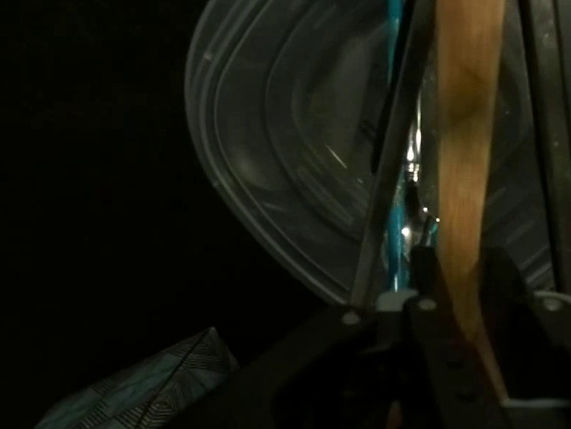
Out of the spot at (270, 378) and the spot at (19, 130), closest to the camera is the spot at (270, 378).
Looking through the camera, the spot at (422, 193) is about 0.24m away.
From where the picture was taken, the spot at (96, 138) is about 0.31m away.
Between the spot at (288, 229) and the spot at (140, 373), the nearer to the camera turns out to be the spot at (288, 229).
The spot at (134, 135) sits 0.30m from the camera.
A string stretched from the spot at (422, 193) to the spot at (96, 138) would measure 0.18m.
The estimated distance from the spot at (134, 135) to the spot at (288, 229) is 0.12m.
